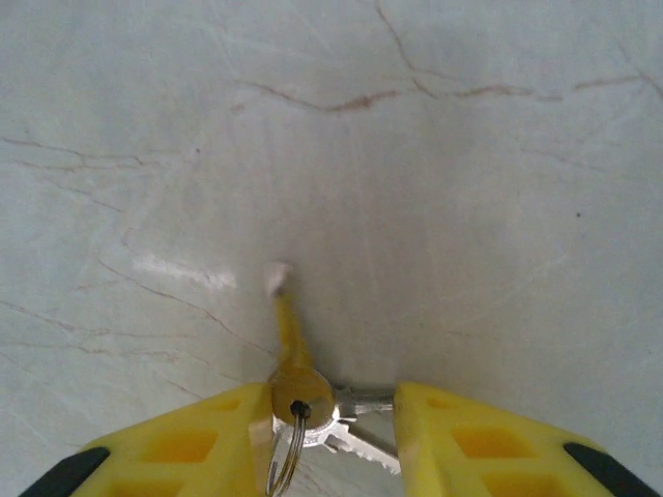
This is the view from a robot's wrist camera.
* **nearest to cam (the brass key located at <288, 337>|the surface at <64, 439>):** the brass key located at <288, 337>
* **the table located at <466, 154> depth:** 74 millimeters
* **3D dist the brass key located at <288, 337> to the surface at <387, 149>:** 45 millimeters
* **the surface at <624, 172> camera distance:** 71 millimeters
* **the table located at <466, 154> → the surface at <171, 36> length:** 58 millimeters
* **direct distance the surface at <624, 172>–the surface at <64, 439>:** 152 millimeters
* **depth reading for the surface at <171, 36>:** 74 millimeters
